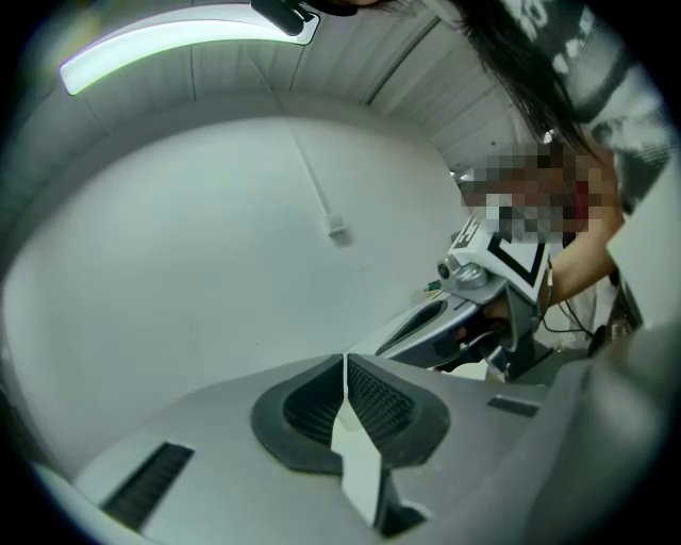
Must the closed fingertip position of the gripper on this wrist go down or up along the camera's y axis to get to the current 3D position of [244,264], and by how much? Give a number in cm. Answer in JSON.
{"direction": "up", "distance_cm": 8.0}

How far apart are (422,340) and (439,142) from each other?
352.4 centimetres

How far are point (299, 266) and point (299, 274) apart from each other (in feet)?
0.110

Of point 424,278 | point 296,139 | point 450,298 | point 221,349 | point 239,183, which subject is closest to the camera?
point 450,298

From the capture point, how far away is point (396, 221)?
3.331 ft

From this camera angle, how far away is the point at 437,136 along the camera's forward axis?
6.378ft

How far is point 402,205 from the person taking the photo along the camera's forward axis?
1.079 meters

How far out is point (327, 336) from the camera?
69.4cm

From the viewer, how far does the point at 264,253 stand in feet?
2.096

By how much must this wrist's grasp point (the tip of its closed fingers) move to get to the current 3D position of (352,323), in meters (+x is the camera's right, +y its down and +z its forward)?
(0.043, 0.201, 0.650)

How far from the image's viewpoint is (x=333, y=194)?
0.834 meters

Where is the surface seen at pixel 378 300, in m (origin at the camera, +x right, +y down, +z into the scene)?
(0.195, 0.161, 0.847)

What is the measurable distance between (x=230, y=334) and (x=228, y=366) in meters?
0.133

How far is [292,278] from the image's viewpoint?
26.54 inches

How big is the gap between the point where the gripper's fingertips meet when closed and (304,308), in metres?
0.601

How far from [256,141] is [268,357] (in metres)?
1.100

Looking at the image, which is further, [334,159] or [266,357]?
[334,159]

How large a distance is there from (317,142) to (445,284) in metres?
1.117

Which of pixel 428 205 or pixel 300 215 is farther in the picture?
pixel 428 205

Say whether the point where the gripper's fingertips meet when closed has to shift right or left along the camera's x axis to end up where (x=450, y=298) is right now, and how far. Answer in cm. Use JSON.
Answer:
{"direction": "right", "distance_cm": 10.7}

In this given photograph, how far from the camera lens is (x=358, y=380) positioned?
8.9 cm

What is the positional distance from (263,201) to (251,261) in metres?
0.287

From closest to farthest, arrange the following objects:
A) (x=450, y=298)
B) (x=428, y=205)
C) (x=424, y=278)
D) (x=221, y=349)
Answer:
(x=450, y=298) → (x=221, y=349) → (x=424, y=278) → (x=428, y=205)

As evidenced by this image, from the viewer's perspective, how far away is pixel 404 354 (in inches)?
5.02

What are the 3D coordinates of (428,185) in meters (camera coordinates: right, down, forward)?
(0.831, -0.826, 1.335)

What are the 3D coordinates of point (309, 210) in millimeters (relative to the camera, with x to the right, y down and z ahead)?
(-164, -302, 758)

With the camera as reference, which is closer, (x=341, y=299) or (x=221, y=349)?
(x=221, y=349)
